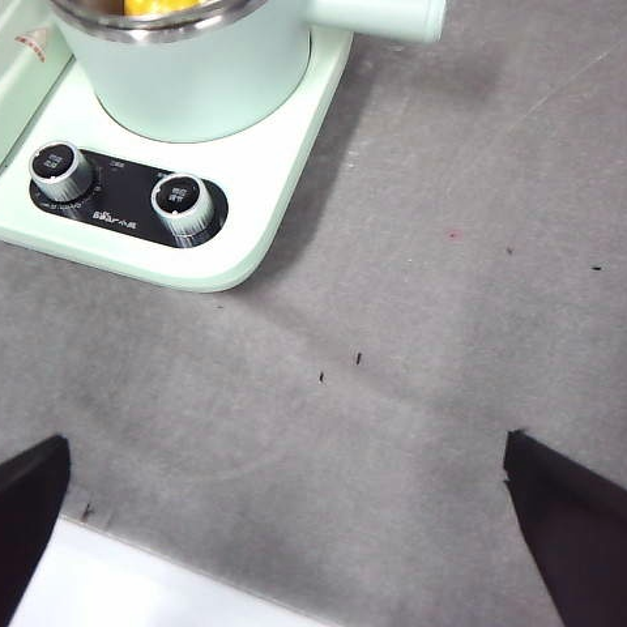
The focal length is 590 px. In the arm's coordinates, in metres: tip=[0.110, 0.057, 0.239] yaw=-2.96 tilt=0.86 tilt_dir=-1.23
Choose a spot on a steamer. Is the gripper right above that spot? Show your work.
Steamer: at (191, 79)
Where the gripper would land: (359, 553)
Error right in the picture ≈ -0.075 m
Error up in the picture ≈ 0.244 m
Picture right, in the arm's axes = (cos(yaw), sin(yaw)) = (cos(-2.96), sin(-2.96)) = (-0.984, -0.181)
Picture up, in the arm's axes = (-sin(yaw), cos(yaw)) = (0.181, -0.984)
Move = error right · picture right + error up · picture up = -0.075 · (-0.984, -0.181) + 0.244 · (0.181, -0.984) = (0.118, -0.227) m
New position = tip + move = (0.110, 0.057) + (0.118, -0.227) = (0.228, -0.170) m
Length of the move = √(0.118² + (-0.227)²) = 0.256 m
Lined up (within 0.02 m)? 0.256 ≥ 0.02, so no
